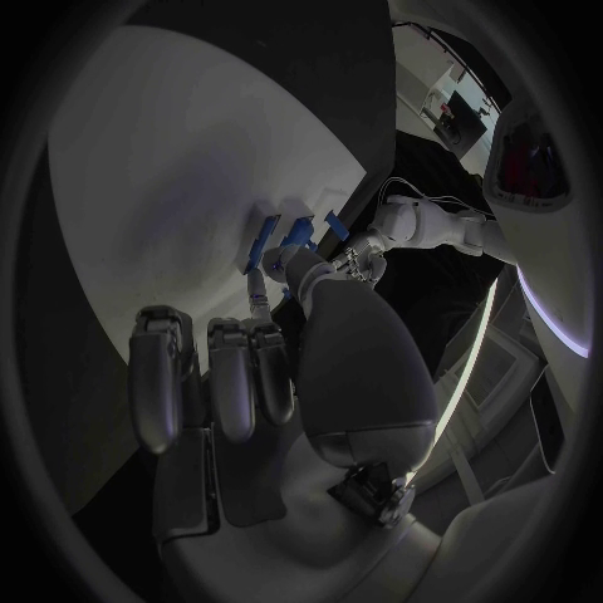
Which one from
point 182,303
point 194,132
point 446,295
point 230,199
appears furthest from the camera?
point 446,295

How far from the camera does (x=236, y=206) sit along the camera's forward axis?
116mm

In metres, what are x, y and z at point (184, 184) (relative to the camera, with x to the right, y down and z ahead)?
(-0.059, -0.049, 0.070)

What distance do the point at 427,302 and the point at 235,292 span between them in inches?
46.77

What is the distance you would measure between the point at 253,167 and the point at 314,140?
6.9cm

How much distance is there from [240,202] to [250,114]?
0.179 ft

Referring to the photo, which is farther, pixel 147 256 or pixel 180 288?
pixel 180 288

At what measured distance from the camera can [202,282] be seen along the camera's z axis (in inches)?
5.62

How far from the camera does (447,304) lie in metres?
0.934

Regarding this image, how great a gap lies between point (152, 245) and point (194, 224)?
2.9cm

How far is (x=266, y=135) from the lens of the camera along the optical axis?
8.9 cm

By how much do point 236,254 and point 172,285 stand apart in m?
0.068

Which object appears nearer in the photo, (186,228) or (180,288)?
(186,228)

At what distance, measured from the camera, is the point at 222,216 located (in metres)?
0.112

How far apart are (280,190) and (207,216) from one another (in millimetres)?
73

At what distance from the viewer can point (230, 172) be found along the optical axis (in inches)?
3.55

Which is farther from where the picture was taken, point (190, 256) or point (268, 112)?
point (190, 256)

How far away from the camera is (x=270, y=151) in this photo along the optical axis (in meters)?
0.102

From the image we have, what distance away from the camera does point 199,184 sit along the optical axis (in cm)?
7.8

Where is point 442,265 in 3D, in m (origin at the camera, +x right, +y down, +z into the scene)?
(1.028, -0.196, 0.919)

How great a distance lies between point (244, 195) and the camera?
11.4cm

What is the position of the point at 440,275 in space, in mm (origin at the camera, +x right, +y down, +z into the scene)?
(994, -137, 918)

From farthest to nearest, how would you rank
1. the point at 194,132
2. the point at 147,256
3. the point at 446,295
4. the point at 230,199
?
the point at 446,295 > the point at 230,199 > the point at 147,256 > the point at 194,132
